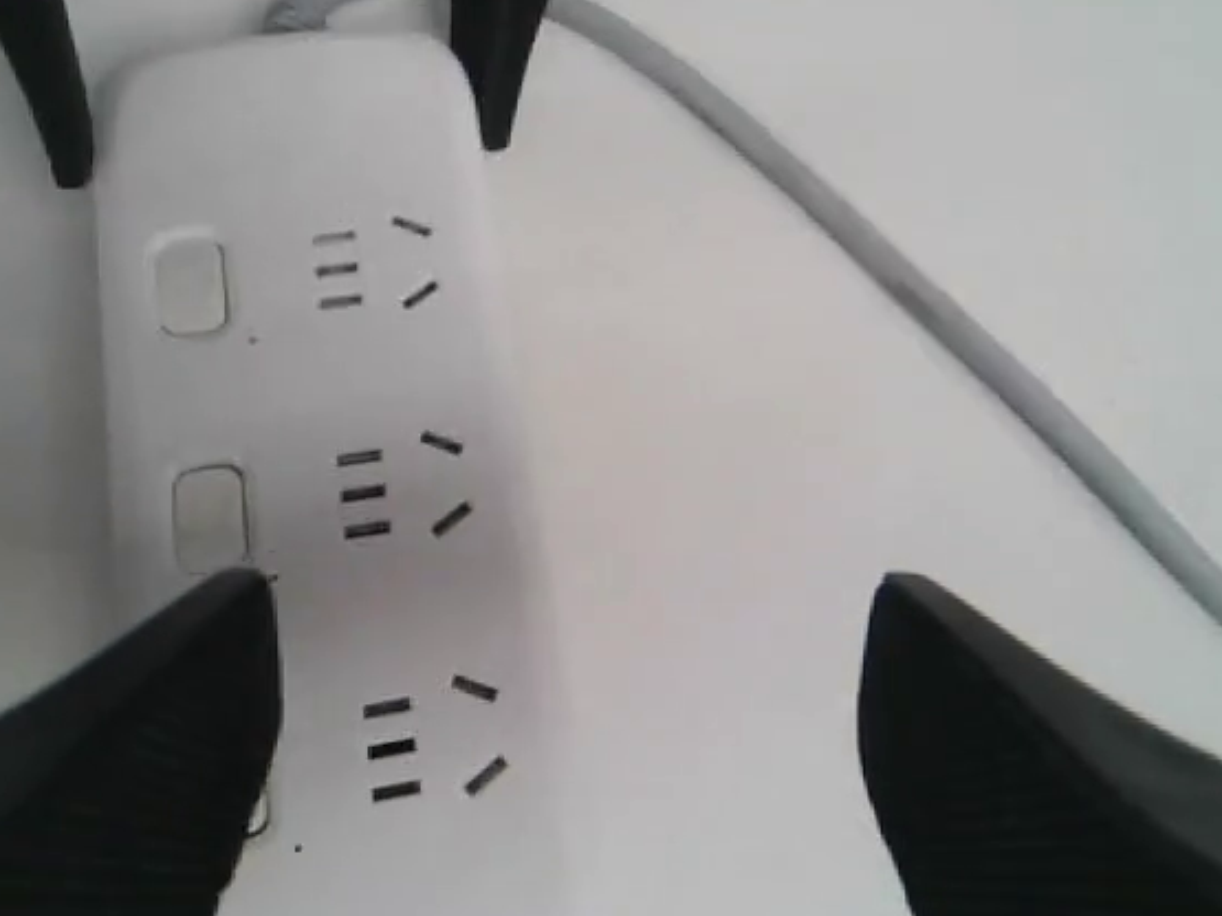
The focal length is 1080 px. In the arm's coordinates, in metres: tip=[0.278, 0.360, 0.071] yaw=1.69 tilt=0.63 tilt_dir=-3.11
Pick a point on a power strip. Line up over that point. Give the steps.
Power strip: pixel (311, 415)
Where the gripper would land: (532, 708)
Error right in the picture ~ -0.040 m
Error up in the picture ~ 0.048 m
Picture right, in the arm's axes = (cos(yaw), sin(yaw)) = (cos(1.69), sin(1.69)) = (-0.119, 0.993)
Picture up, in the arm's axes = (-sin(yaw), cos(yaw)) = (-0.993, -0.119)
Move = error right * picture right + error up * picture up = -0.040 * (-0.119, 0.993) + 0.048 * (-0.993, -0.119) = (-0.043, -0.045) m
Target = tip + move = (0.278, 0.360) + (-0.043, -0.045) = (0.235, 0.315) m
Distance to move = sqrt((-0.043)**2 + (-0.045)**2) = 0.062 m
Already lined up (within 0.02 m)? 0.062 >= 0.02, so no
